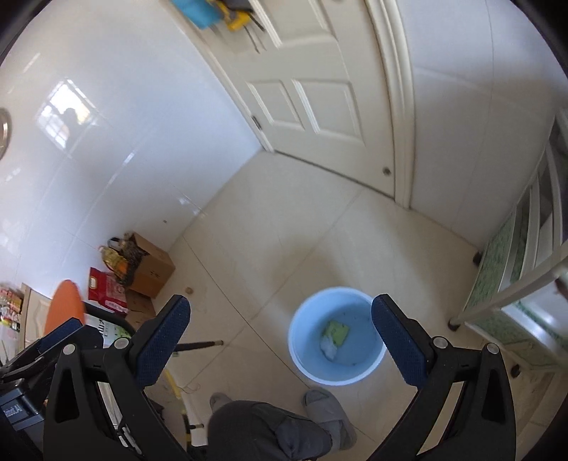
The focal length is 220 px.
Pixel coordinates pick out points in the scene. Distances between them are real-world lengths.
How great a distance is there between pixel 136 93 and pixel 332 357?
1458 mm

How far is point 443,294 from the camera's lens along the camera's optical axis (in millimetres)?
619

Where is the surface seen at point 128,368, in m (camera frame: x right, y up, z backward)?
(-0.051, -0.046, -0.052)

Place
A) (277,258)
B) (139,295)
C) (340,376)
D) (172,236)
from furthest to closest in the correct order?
(172,236) → (139,295) → (277,258) → (340,376)

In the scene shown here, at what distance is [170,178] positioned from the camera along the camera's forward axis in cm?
114.8

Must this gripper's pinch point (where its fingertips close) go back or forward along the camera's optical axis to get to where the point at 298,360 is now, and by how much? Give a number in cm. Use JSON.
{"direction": "forward", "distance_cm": 36.4}

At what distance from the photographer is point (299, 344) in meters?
0.561

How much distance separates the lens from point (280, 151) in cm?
135.0

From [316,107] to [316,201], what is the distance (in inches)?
18.23

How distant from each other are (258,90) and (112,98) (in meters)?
0.758

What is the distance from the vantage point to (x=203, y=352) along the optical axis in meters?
0.894

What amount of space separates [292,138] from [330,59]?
24.78 inches

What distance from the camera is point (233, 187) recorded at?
4.620ft

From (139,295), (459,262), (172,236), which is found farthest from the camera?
(172,236)

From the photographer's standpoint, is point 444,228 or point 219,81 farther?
point 219,81

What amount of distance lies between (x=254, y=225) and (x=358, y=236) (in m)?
0.540

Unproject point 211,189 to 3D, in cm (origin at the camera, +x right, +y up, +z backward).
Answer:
(-43.6, 29.9, -137.3)

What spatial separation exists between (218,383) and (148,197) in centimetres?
105.6

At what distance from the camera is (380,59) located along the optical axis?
38.6cm

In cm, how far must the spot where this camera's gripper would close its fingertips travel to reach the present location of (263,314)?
81.3

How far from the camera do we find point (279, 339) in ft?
2.630

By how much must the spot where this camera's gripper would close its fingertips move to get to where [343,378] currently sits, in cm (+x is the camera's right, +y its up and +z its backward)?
(16.6, -32.6, -32.1)

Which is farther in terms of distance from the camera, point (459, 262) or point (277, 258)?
point (277, 258)

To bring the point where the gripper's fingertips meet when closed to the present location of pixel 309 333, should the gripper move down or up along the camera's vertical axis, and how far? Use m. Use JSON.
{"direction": "down", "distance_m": 0.275}

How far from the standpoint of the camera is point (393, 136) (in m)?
0.610

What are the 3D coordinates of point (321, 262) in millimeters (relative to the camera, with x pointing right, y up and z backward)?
(182, -117, -899)

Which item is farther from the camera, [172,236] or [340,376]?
[172,236]
